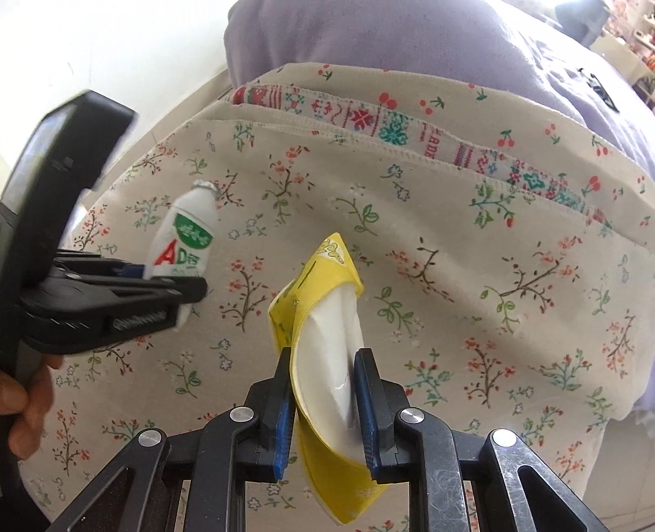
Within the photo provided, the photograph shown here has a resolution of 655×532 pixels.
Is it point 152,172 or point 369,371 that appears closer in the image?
point 369,371

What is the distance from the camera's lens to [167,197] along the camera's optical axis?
21.6 centimetres

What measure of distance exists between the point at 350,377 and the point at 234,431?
0.049 metres

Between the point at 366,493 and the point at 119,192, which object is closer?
the point at 366,493

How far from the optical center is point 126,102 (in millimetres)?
489

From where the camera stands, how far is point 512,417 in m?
0.157

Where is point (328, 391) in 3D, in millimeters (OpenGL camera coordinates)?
(0, -41, -88)

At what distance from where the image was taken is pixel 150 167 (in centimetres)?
22.7

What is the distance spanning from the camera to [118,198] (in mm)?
214

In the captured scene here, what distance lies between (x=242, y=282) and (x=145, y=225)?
11.6cm

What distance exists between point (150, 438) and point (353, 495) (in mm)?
77

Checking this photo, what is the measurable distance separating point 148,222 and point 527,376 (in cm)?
35.6

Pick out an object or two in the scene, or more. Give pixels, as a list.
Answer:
- purple blanket [389, 37]
- yellow packet [310, 295]
- bottle [184, 242]
- patterned woven strip [409, 131]

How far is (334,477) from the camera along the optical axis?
7.8 centimetres

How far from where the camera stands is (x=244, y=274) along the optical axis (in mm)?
202

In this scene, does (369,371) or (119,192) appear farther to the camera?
(119,192)

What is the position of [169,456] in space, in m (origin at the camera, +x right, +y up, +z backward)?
(-0.043, -0.050, -0.051)

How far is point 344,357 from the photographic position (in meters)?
0.100
